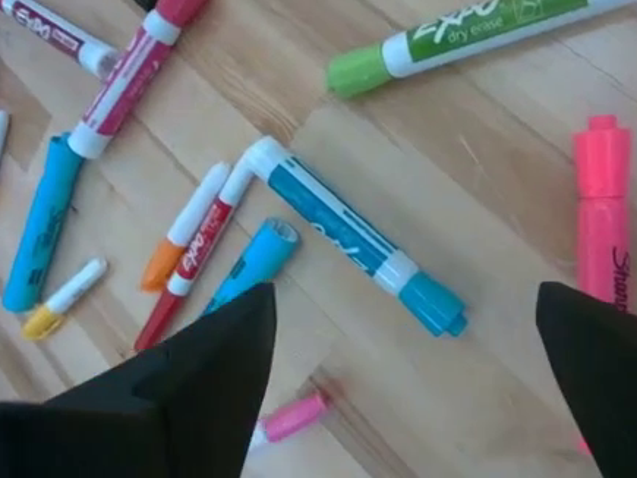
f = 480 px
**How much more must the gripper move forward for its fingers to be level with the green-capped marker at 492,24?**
The green-capped marker at 492,24: 9.1 cm.

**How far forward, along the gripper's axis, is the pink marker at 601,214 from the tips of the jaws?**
Close to 5.9 cm.

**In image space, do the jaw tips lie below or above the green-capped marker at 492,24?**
The jaw tips appear below the green-capped marker at 492,24 in the picture.

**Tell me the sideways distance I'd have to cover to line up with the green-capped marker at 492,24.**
Close to 3.7 cm right.

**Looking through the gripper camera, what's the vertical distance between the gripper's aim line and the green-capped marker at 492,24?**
Should be 6.1 cm up.

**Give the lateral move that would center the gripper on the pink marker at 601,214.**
From here, 7.3 cm right.

